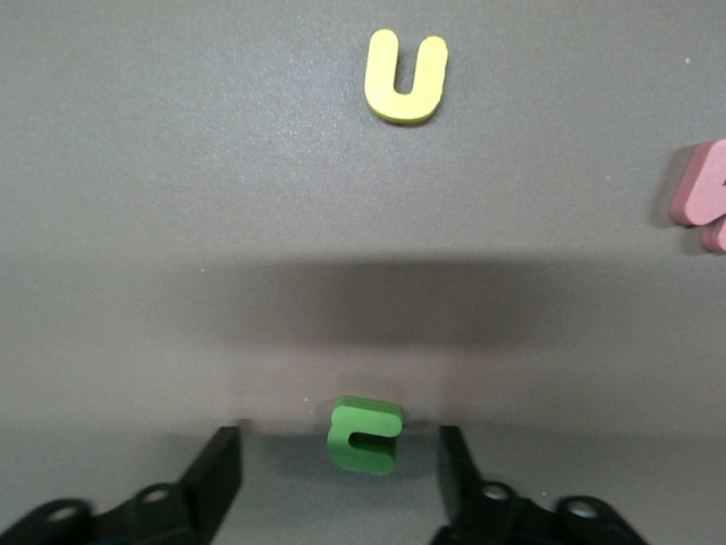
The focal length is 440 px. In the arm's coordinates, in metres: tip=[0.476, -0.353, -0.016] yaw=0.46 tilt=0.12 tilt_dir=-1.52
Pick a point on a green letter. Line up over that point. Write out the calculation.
Green letter: at (365, 435)
Going straight down, the gripper lands at: (338, 443)
Gap right in the picture ≈ 0.011 m
Gap up in the picture ≈ 0.007 m
Picture right, in the arm's axes = (cos(yaw), sin(yaw)) = (cos(0.46), sin(0.46)) = (0.896, 0.444)
Picture up, in the arm's axes = (-sin(yaw), cos(yaw)) = (-0.444, 0.896)
Move = gap right × picture right + gap up × picture up = 0.011 × (0.896, 0.444) + 0.007 × (-0.444, 0.896) = (0.007, 0.011) m
New position = tip + move = (0.476, -0.353) + (0.007, 0.011) = (0.483, -0.342) m
Distance to move = √(0.007² + 0.011²) = 0.013 m
Lined up before the move (within 0.02 m)? 0.013 < 0.02, so yes
